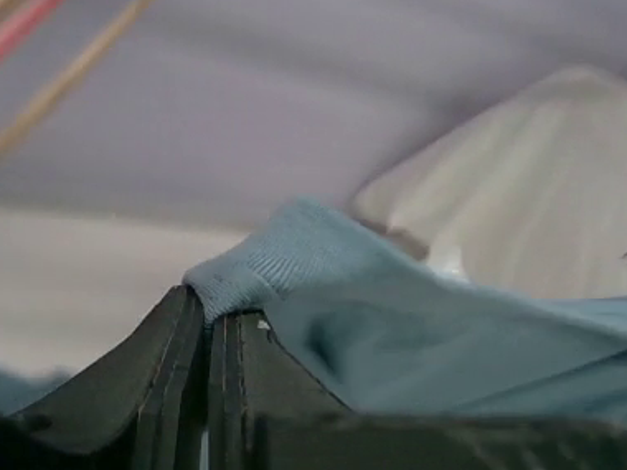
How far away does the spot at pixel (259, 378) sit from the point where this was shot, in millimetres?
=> About 90 mm from the camera.
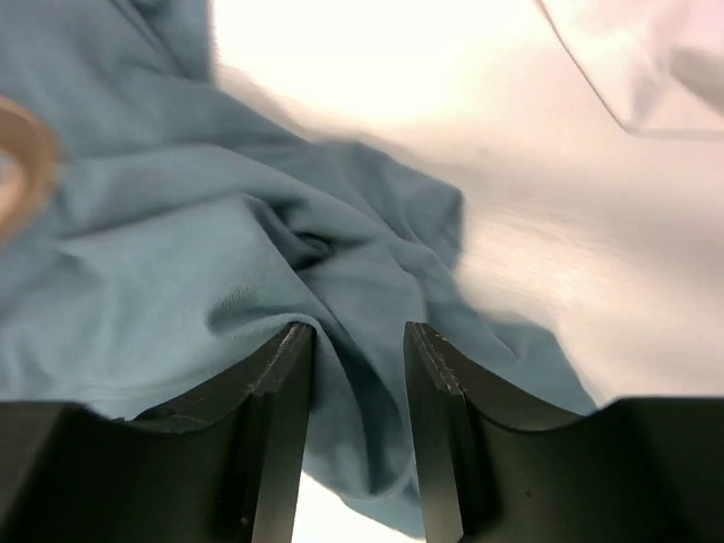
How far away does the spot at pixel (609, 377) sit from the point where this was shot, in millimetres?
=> About 224 mm from the camera.
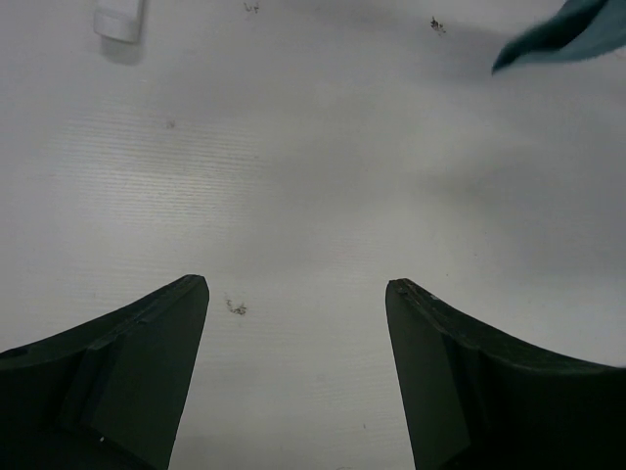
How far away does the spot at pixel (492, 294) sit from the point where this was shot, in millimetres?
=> About 374 mm from the camera.
